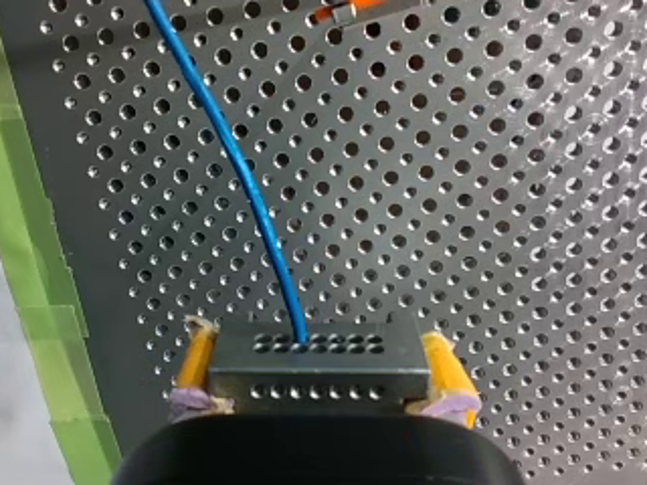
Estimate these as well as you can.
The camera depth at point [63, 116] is 13.6 inches.
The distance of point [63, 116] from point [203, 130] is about 3.1 inches.
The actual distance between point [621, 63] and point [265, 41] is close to 7.3 inches.
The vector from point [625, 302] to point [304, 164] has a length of 8.4 inches.
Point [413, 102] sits 13.4 inches from the camera.
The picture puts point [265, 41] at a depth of 12.8 inches.
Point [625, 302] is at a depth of 14.8 inches.
